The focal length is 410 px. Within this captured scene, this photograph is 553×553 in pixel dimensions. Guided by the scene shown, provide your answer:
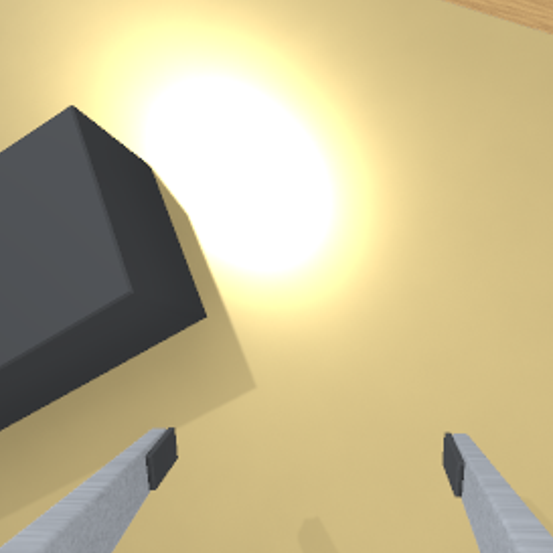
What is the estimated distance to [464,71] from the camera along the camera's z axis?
0.529 feet

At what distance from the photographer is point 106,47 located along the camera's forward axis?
0.244m

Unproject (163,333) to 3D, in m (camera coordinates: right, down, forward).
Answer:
(-0.043, 0.025, 0.173)

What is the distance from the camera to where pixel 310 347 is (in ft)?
0.508

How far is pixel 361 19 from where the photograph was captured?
0.613ft

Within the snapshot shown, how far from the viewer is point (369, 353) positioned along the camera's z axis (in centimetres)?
14.5

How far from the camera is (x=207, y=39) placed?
218 millimetres

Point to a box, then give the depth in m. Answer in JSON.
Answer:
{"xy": [1, 296], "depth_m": 0.157}

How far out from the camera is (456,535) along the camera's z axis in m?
0.118

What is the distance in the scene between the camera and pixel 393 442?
13.3 centimetres

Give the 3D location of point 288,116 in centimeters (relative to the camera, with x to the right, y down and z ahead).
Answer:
(0.8, -6.8, 18.8)
